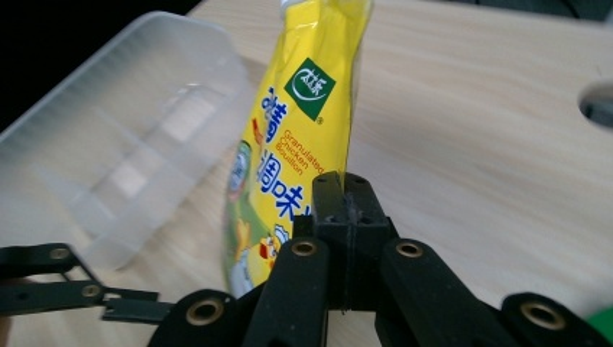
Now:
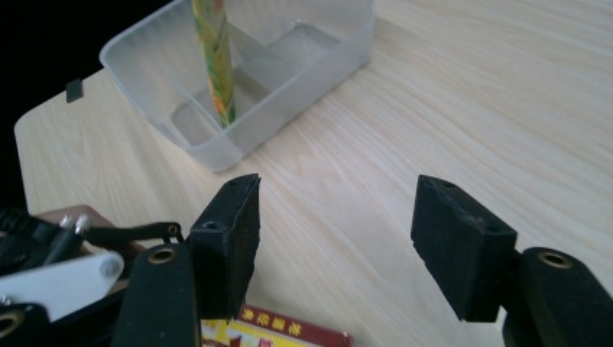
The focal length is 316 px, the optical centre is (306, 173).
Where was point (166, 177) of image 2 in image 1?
hidden
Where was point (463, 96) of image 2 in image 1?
hidden
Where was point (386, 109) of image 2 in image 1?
hidden
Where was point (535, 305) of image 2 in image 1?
on the gripper
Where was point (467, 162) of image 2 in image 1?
hidden
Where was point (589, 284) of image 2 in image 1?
on the gripper
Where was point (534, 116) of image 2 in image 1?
[414, 142]
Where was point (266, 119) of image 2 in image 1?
[152, 206]
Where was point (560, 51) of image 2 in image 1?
[431, 67]
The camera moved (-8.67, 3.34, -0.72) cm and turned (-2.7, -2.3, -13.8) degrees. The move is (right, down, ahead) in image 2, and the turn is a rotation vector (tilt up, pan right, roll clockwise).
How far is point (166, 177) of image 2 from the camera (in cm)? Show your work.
Same point in image 1: hidden, so can't triangulate
Depth by eye ≈ 31.1 cm
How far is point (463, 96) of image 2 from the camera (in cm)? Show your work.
Same point in image 1: hidden, so can't triangulate
Depth by eye ≈ 28.9 cm
